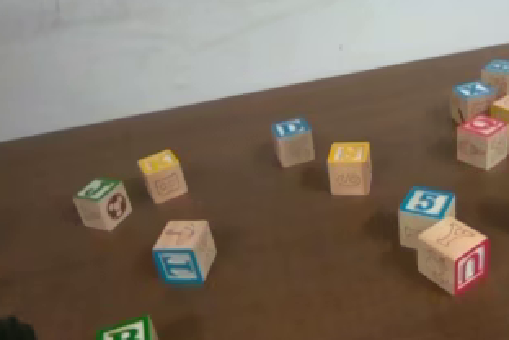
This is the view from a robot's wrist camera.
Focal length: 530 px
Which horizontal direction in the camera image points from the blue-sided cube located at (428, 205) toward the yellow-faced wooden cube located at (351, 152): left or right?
Left
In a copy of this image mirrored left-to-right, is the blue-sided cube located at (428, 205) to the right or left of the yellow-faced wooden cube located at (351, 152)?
Left
